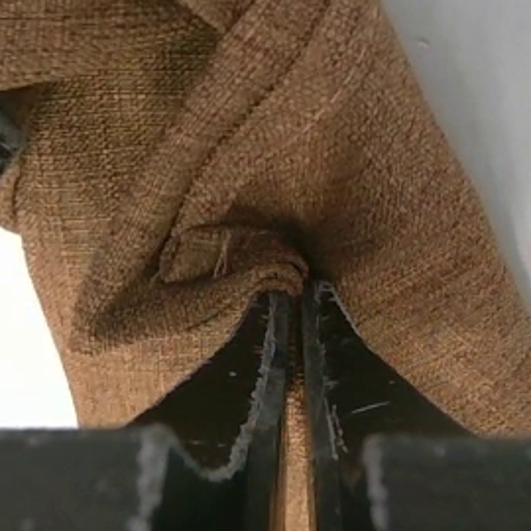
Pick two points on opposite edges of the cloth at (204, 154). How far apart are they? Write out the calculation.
Physical span: about 7.9 cm
Opposite edges: (19, 234), (407, 67)
Apparent span = sqrt((407 - 19)^2 + (234 - 67)^2) = 422 px
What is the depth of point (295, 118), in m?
0.13
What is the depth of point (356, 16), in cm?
12.6
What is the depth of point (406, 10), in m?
0.15
